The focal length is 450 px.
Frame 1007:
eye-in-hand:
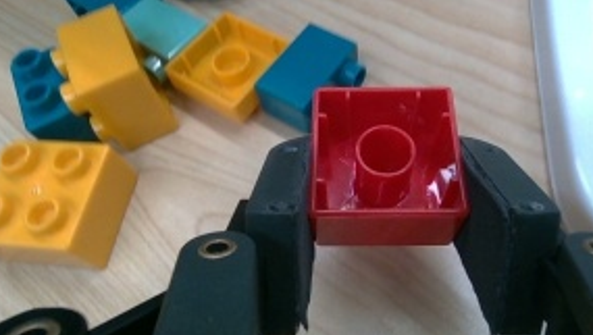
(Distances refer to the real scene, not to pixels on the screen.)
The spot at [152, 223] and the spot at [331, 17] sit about 10 centimetres from each other.
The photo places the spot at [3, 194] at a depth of 13 centimetres.
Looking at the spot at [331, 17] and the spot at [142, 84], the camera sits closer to the spot at [142, 84].
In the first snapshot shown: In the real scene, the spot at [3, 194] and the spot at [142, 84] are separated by 5 centimetres, point to point.
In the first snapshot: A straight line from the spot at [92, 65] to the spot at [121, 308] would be 7 centimetres long.
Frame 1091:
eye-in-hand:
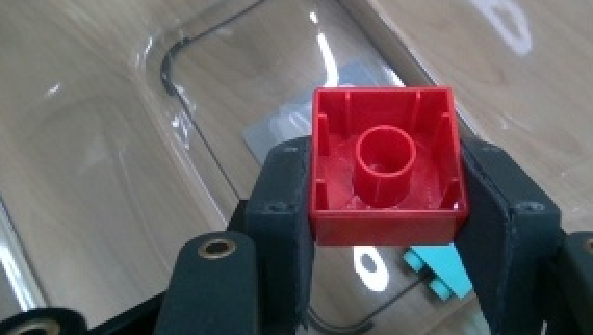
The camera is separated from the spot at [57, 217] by 23 centimetres.
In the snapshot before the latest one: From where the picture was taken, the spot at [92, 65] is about 14 centimetres away.
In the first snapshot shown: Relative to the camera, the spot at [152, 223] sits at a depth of 14 centimetres.
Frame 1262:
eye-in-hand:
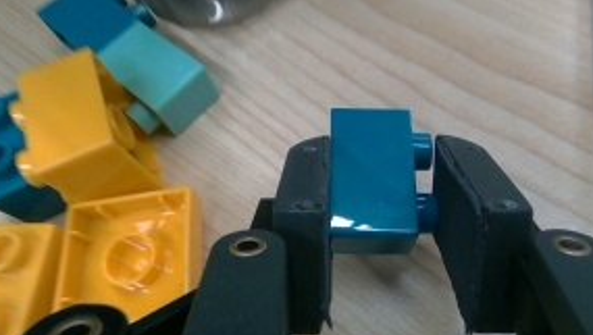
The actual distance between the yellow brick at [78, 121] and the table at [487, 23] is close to 12 centimetres.
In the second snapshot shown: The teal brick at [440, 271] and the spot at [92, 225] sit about 16 centimetres from each other.
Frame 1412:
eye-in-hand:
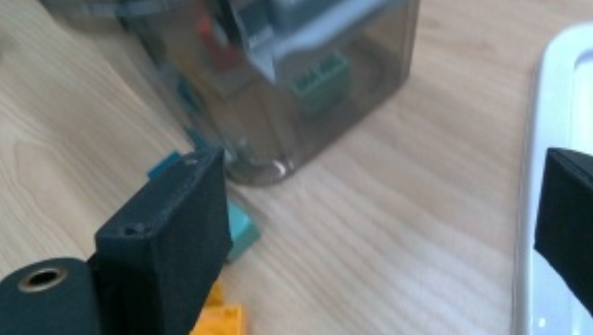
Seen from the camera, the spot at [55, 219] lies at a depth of 25 centimetres.
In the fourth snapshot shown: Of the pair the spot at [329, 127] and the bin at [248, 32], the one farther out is the spot at [329, 127].
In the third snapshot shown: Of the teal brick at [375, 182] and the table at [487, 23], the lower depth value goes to the teal brick.
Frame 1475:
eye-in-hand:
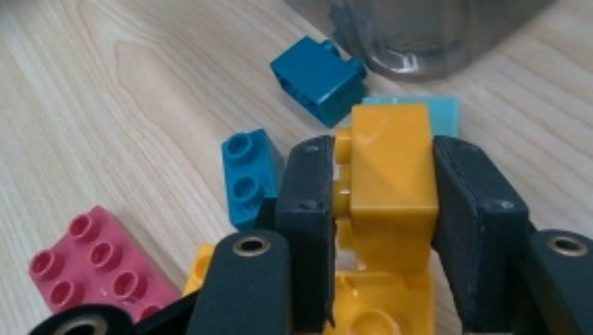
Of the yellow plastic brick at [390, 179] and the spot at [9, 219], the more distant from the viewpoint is the spot at [9, 219].
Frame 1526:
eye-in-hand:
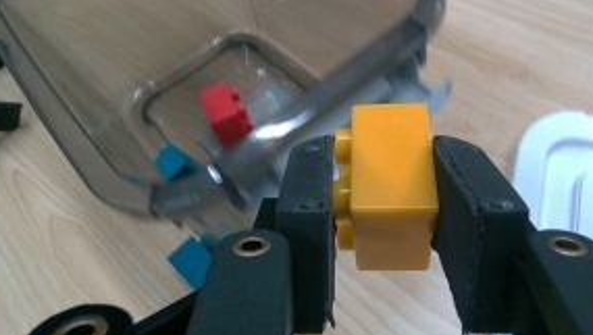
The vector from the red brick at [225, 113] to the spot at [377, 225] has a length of 22 centimetres.
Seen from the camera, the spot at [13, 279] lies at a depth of 31 centimetres.
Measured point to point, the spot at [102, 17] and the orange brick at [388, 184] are 30 centimetres apart.
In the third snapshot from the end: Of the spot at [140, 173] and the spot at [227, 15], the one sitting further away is the spot at [140, 173].
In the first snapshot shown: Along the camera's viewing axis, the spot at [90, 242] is 13 centimetres out.
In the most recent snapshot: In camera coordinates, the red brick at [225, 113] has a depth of 29 centimetres.
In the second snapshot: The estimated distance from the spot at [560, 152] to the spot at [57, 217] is 24 centimetres.
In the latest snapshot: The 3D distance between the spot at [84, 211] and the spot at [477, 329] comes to 30 centimetres.
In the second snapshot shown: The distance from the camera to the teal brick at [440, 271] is 18 centimetres.
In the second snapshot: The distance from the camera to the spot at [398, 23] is 23 centimetres.
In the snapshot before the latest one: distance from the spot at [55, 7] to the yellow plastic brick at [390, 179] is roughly 27 centimetres
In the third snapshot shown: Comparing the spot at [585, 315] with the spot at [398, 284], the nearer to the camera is the spot at [585, 315].
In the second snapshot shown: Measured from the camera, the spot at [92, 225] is 23 centimetres away.
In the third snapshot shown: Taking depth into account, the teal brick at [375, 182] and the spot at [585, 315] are 5 centimetres apart.
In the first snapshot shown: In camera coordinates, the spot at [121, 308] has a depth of 13 centimetres.
